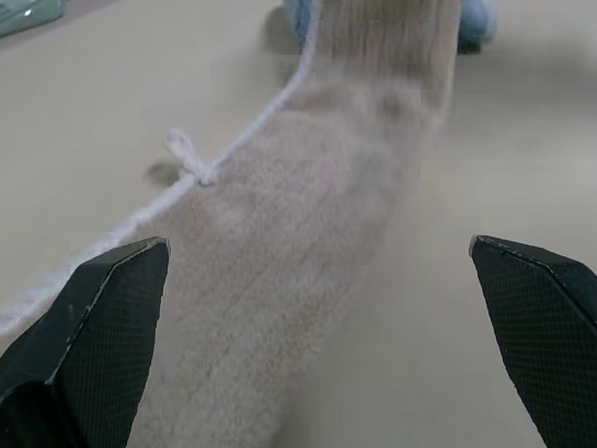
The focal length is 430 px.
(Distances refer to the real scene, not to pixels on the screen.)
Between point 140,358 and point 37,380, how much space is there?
2.7cm

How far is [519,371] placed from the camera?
85mm

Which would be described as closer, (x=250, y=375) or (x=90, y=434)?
(x=90, y=434)

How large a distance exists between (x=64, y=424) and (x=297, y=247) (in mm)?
136

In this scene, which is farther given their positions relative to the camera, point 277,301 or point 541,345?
point 277,301

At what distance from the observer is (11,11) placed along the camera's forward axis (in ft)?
1.507

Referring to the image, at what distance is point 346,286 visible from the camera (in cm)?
17.5

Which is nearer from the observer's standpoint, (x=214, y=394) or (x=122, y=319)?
(x=122, y=319)

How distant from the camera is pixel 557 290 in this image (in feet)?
0.238

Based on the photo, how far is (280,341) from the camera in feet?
0.513

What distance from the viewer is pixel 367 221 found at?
7.92 inches

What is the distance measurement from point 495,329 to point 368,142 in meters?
0.156

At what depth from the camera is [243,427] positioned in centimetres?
13.5

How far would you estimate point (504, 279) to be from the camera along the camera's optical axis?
0.295 feet

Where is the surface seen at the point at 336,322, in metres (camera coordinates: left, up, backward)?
(-0.014, -0.037, -0.163)

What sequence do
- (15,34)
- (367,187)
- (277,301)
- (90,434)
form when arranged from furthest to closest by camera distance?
1. (15,34)
2. (367,187)
3. (277,301)
4. (90,434)

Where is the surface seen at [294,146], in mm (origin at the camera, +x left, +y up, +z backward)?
(2, 43, -238)

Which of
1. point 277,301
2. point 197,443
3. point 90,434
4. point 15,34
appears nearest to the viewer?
point 90,434

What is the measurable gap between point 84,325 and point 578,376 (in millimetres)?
74

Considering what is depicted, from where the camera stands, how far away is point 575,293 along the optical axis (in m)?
0.070

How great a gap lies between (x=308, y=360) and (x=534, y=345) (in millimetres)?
86

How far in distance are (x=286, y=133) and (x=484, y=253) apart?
6.56 inches

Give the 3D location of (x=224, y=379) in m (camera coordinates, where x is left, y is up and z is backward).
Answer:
(0.025, -0.052, -0.145)
